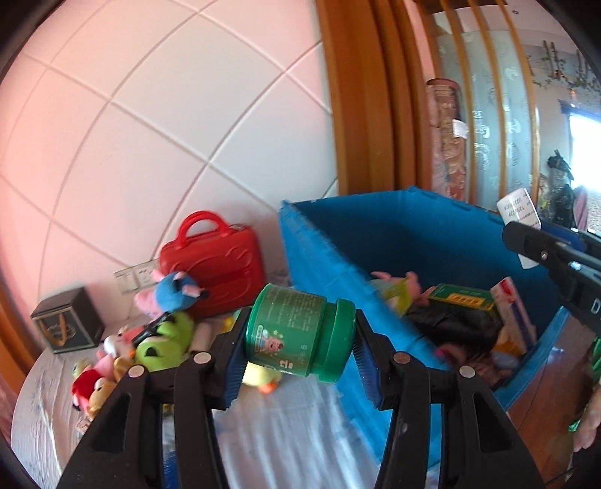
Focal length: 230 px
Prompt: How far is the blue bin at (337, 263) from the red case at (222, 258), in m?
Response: Around 0.408 m

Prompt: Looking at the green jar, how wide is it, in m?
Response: Around 0.046 m

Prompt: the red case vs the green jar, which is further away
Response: The red case

